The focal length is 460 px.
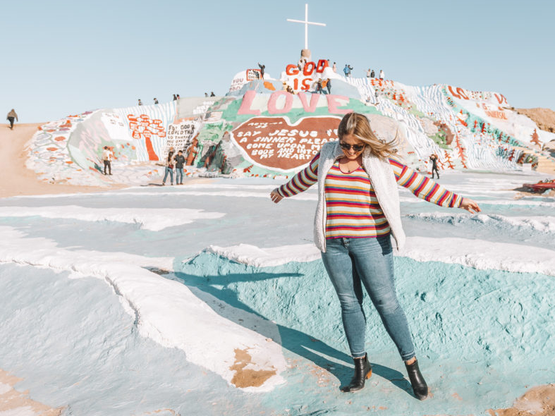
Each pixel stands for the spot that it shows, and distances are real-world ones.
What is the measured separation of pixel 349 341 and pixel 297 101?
21.9 metres

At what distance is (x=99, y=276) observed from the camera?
14.5ft

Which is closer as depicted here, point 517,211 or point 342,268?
point 342,268

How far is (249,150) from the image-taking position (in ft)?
72.5

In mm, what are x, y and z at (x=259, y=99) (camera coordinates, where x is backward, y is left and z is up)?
(-24440, 787, 5742)

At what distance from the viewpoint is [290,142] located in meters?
21.9

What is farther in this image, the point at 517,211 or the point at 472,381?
the point at 517,211

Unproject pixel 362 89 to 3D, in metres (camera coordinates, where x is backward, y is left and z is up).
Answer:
(-27.30, -5.26, 7.28)

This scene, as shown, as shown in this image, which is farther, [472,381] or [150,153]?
[150,153]

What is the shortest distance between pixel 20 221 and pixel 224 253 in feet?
17.9

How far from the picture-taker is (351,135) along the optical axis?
2.43m

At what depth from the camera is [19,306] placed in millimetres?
4484

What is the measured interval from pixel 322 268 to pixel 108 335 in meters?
1.67

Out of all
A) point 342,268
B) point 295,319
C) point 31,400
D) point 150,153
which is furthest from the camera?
point 150,153

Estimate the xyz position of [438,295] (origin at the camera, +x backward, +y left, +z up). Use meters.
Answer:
(-3.41, -1.24, -0.68)

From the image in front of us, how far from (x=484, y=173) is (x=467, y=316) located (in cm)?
2110

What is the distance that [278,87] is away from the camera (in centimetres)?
2575

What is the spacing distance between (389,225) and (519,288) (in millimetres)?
1438

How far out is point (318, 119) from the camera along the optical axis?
22560mm

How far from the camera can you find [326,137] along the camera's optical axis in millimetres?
21621

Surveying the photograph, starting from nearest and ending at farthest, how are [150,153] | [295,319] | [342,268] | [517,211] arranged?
[342,268], [295,319], [517,211], [150,153]

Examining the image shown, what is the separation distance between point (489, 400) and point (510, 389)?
181mm

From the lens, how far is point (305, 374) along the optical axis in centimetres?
300
